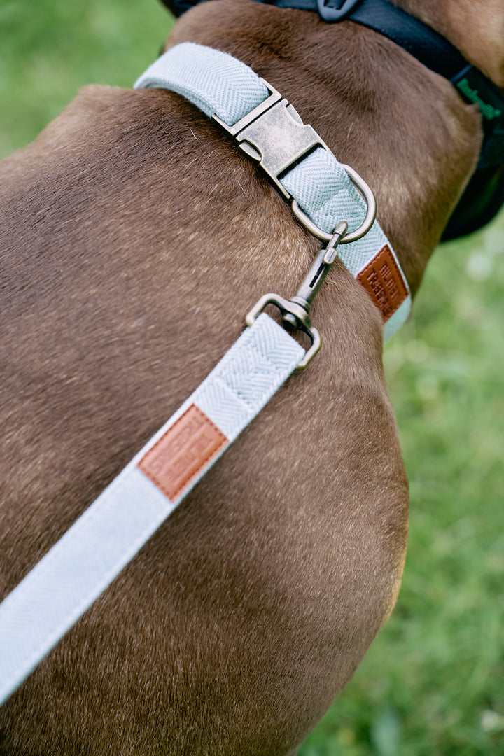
What would you say the width of the brown leather tag seen at (182, 452) is? Give it in inches. Leave out the unit.

0.8

How long is the brown leather tag seen at (182, 452) in reality? Give it in inches. Leave out the unit.

1.4

i need the depth for the brown leather tag seen at (182, 452)
Give it in inches. Leave out the unit.

15.4

